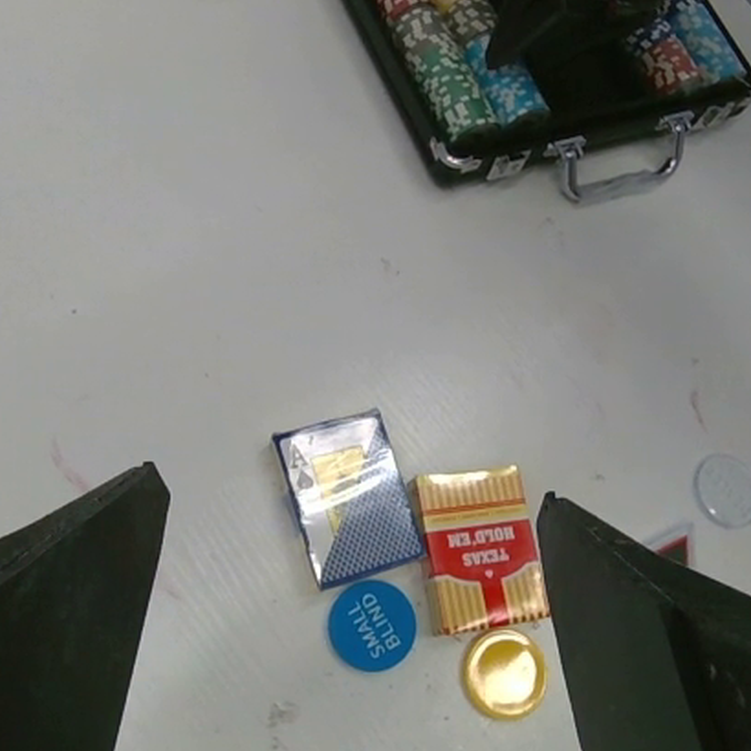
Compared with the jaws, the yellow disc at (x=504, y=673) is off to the right.
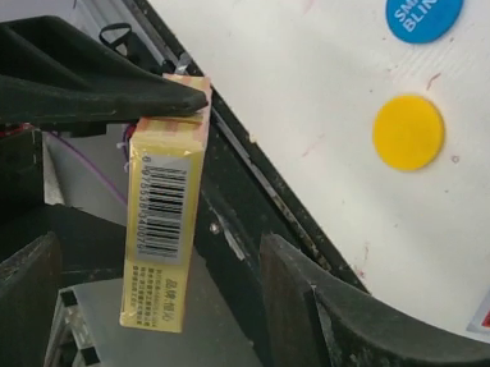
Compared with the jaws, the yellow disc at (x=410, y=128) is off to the right.
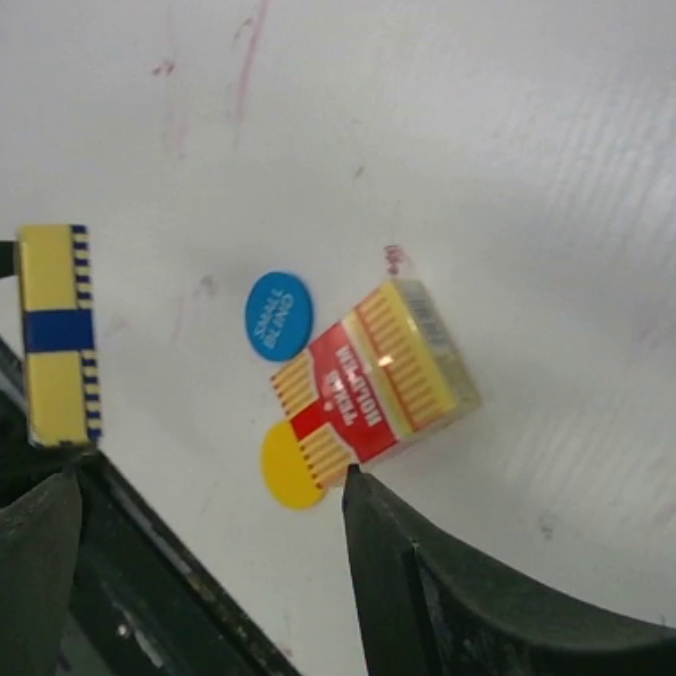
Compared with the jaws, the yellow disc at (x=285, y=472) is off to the right.
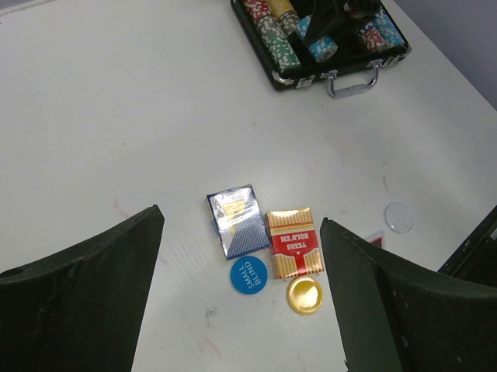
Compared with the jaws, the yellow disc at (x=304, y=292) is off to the right.
